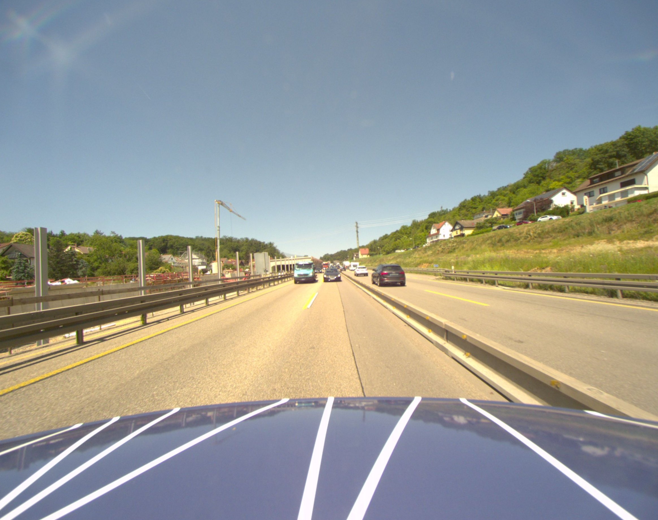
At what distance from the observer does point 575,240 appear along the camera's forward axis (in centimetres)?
3580

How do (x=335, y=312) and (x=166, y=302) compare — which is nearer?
(x=335, y=312)

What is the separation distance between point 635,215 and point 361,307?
154 feet

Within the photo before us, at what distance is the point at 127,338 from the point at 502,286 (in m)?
18.1

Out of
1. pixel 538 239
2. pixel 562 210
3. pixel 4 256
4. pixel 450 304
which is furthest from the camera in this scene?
pixel 4 256

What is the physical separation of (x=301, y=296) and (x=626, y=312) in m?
12.9

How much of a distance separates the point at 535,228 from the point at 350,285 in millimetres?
48998

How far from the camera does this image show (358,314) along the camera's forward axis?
341 inches

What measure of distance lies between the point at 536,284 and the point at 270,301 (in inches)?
511

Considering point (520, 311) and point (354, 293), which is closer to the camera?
point (520, 311)

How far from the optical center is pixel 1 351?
4.33m

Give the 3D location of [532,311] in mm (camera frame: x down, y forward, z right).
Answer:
(1682, 8291, 6659)

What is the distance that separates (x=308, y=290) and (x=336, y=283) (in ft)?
21.0

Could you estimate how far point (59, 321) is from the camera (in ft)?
17.9

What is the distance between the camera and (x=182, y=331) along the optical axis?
7.40 m

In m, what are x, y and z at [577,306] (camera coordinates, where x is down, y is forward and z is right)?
(1.61, 8.70, 8.53)

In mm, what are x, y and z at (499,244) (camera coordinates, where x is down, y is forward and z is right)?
(-3120, 54652, 36396)

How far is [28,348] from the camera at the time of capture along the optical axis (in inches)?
184

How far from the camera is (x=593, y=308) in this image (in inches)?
325

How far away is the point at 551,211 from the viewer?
6458 cm

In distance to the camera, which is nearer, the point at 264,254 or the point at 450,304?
the point at 450,304

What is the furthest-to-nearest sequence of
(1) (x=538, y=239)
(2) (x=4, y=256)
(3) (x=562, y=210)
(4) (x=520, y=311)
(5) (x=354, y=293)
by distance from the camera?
(2) (x=4, y=256)
(3) (x=562, y=210)
(1) (x=538, y=239)
(5) (x=354, y=293)
(4) (x=520, y=311)

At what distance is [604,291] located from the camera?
29.9 ft
